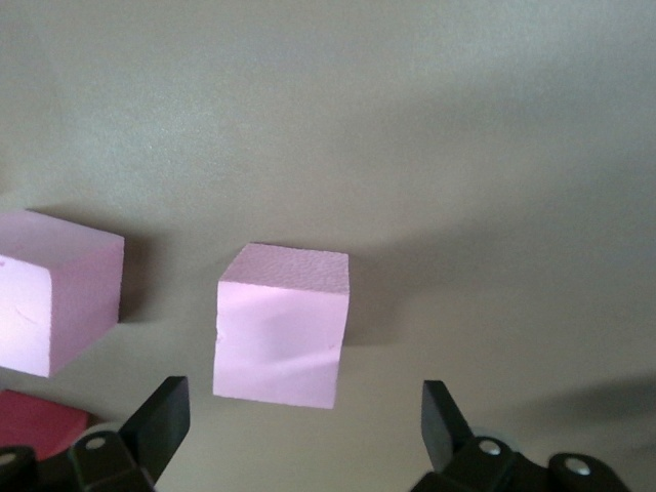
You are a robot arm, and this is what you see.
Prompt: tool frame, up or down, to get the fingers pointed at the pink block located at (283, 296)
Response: up

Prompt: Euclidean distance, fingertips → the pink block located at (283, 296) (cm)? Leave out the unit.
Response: 5

